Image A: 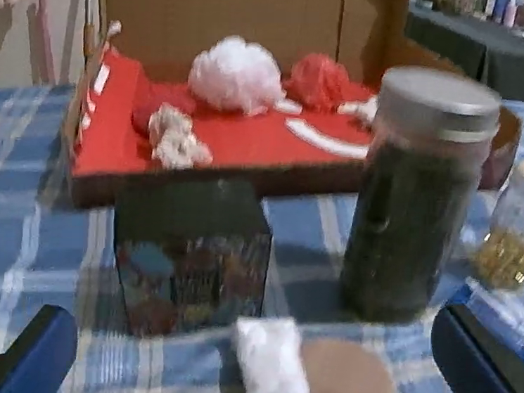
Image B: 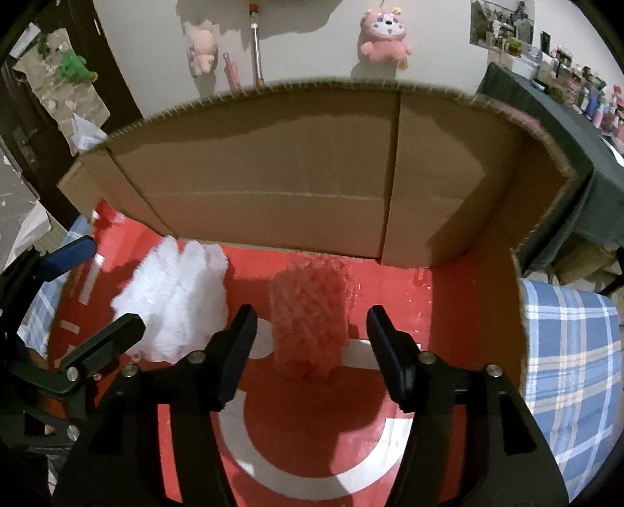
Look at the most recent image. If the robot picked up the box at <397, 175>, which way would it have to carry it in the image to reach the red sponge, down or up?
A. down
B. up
A. down
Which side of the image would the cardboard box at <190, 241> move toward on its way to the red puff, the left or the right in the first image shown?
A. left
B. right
B. right
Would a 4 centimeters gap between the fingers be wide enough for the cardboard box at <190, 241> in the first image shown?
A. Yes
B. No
B. No
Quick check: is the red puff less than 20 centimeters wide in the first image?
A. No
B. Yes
B. Yes
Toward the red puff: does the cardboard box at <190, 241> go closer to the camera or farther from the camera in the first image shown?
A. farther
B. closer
A. farther
